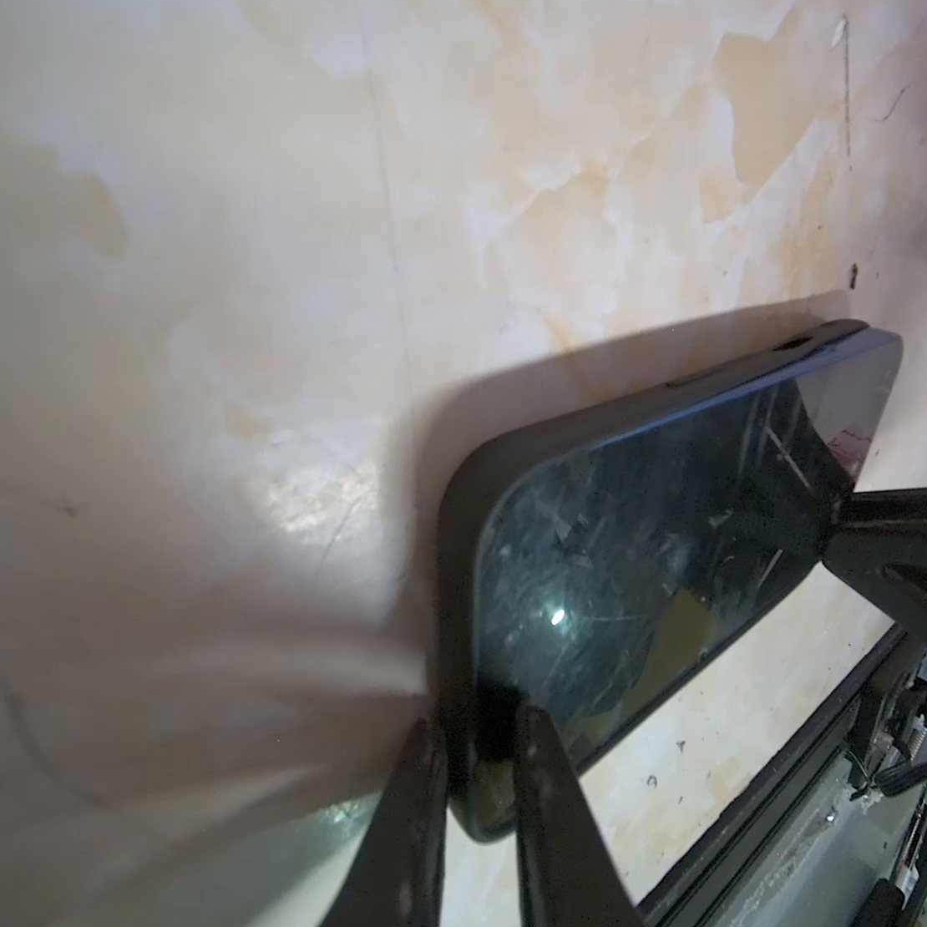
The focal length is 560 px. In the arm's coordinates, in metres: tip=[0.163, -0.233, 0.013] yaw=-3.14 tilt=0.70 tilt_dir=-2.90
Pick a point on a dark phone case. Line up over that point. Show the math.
Dark phone case: pixel (504, 460)
Going straight down, the gripper lands at: (471, 756)
Error right in the picture ≈ 0.005 m
Error up in the picture ≈ 0.049 m
Picture right, in the arm's axes = (cos(yaw), sin(yaw)) = (cos(-3.14), sin(-3.14)) = (-1.000, -0.002)
Picture up, in the arm's axes = (-sin(yaw), cos(yaw)) = (0.002, -1.000)
Move = error right × picture right + error up × picture up = 0.005 × (-1.000, -0.002) + 0.049 × (0.002, -1.000) = (-0.005, -0.049) m
Goal = tip + move = (0.163, -0.233) + (-0.005, -0.049) = (0.158, -0.282) m
Distance to move = √((-0.005)² + (-0.049)²) = 0.049 m
Lined up to begin with (within 0.02 m)? 0.049 ≥ 0.02, so no
